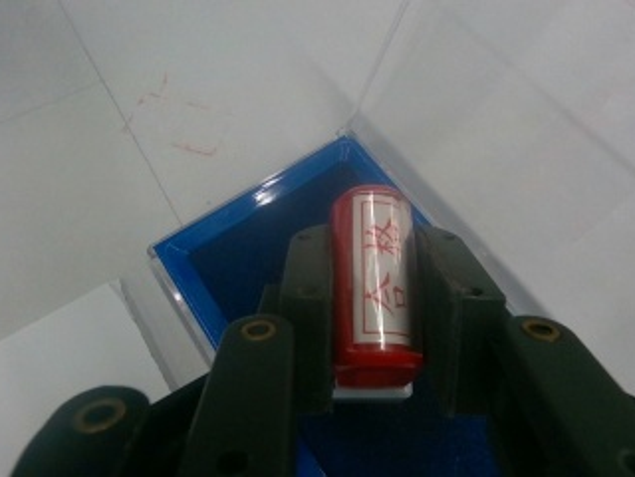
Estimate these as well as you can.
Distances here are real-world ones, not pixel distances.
> Can you estimate how far pixel (58, 307) is from pixel (110, 372)?
about 0.034 metres
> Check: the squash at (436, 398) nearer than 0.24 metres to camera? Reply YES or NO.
There isn't a squash in this view.
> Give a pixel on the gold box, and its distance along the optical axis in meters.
The camera can't see the gold box from here.
> Need depth of pixel (356, 229) from the camera.
about 0.097 metres
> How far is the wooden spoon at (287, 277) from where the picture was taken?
I don't see a wooden spoon.
> Locate a blue box and estimate the distance from the camera (meters).
(243, 239), 0.149 metres
